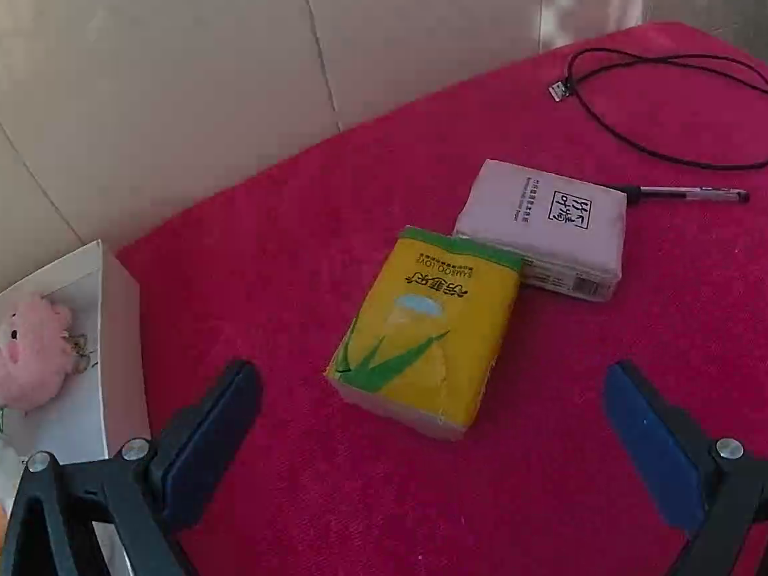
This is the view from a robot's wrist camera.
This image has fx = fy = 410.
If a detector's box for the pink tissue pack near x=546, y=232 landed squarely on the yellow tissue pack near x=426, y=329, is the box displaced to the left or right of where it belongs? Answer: left
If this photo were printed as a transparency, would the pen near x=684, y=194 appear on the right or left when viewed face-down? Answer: left
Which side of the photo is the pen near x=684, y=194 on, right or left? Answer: right
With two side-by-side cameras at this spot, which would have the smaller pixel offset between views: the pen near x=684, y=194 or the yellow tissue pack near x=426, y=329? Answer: the pen
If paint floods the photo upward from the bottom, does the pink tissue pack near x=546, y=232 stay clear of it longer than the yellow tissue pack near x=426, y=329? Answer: yes
